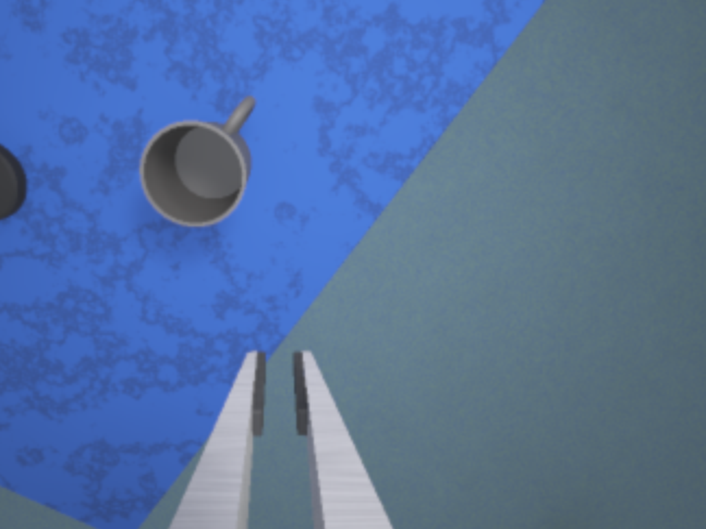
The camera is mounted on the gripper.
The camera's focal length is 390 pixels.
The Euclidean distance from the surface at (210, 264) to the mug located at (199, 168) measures 11 cm.
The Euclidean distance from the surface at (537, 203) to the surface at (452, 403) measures 73 cm.
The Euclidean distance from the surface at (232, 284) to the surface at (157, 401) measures 19 cm.
